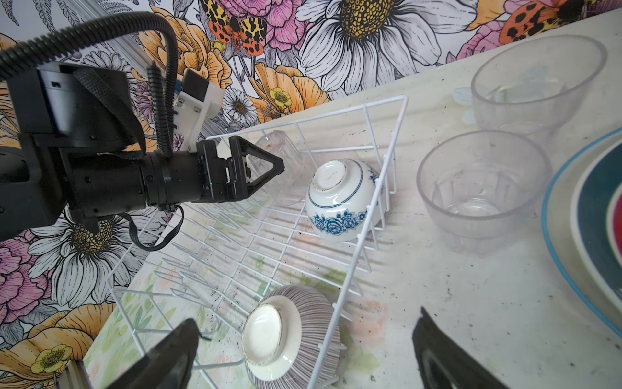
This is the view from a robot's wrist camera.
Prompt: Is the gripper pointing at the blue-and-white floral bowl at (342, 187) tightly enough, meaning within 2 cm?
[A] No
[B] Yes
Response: [A] No

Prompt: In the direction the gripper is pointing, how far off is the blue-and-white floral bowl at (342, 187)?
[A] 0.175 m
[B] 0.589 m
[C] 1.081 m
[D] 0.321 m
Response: [A] 0.175 m

